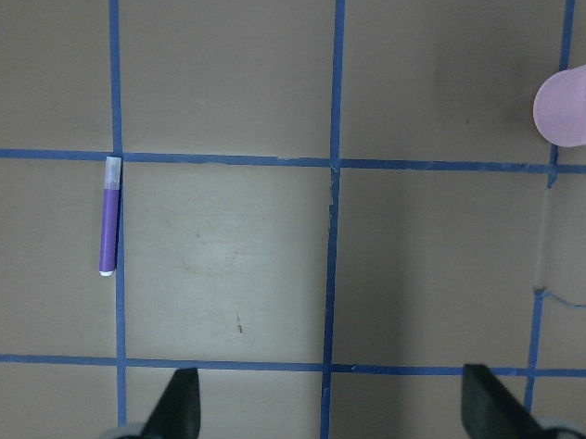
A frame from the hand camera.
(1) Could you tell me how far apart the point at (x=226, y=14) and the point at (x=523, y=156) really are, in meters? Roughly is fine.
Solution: about 0.36 m
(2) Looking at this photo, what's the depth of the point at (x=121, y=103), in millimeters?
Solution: about 472 mm
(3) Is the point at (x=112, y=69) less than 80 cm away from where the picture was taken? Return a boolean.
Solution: true
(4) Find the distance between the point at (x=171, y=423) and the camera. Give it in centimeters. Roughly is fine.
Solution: about 11 cm
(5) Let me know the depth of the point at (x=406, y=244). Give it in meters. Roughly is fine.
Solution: about 0.49 m
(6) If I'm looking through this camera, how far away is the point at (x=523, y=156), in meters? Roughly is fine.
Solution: about 0.48 m
